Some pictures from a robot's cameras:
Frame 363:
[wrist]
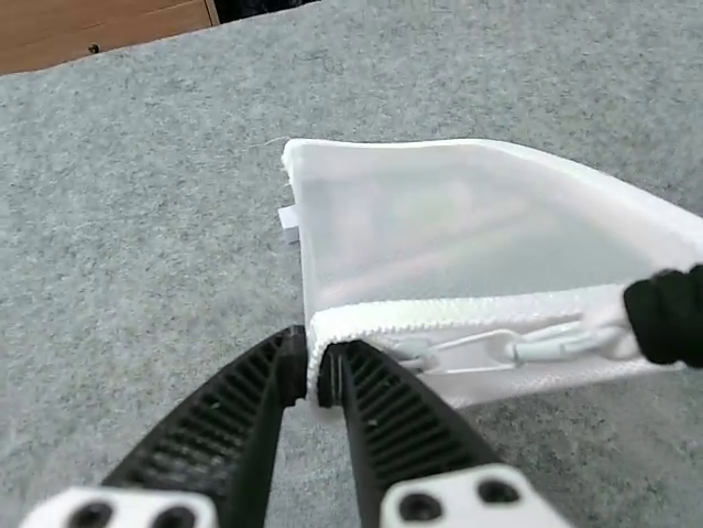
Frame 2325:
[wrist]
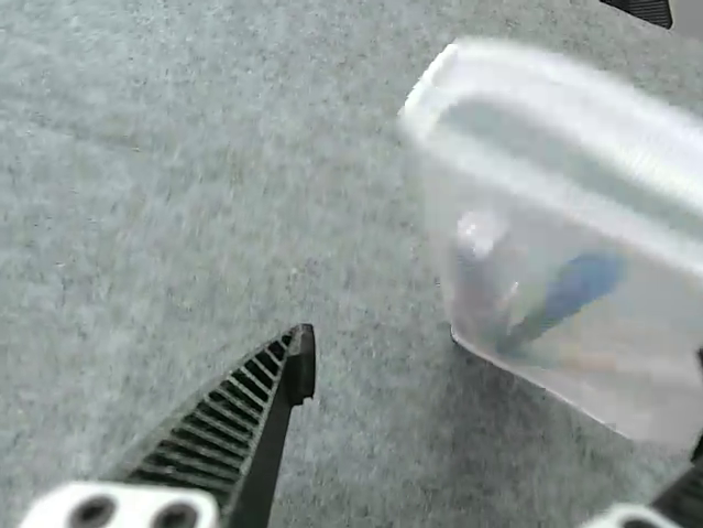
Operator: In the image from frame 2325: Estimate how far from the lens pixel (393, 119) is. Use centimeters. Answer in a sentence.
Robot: The depth is 35.3 centimeters.
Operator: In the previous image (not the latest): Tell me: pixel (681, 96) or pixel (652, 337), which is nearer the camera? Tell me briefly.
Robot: Should be pixel (652, 337).
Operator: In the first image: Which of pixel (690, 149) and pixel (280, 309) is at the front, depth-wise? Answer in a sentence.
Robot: I'd say pixel (280, 309).
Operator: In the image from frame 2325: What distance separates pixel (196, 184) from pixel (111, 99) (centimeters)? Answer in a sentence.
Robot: That's roughly 7.6 centimeters.
